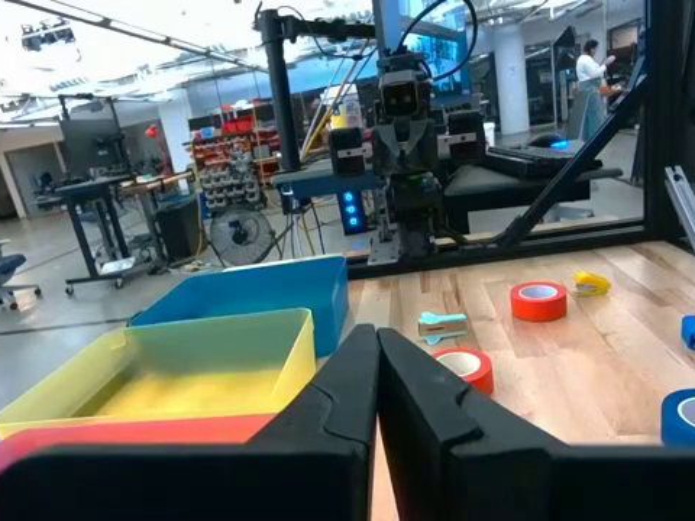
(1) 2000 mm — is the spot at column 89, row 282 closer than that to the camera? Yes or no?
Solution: No.
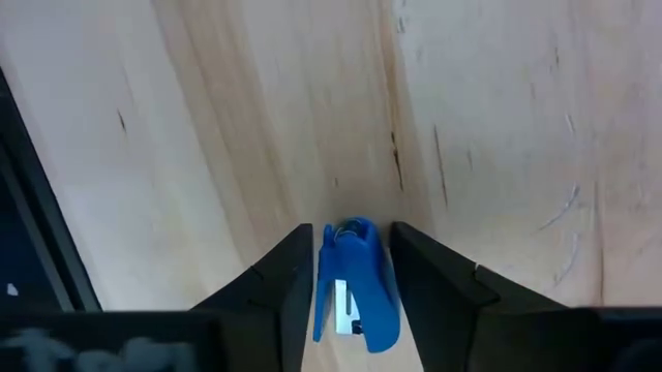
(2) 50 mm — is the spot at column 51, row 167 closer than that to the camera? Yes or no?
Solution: No.
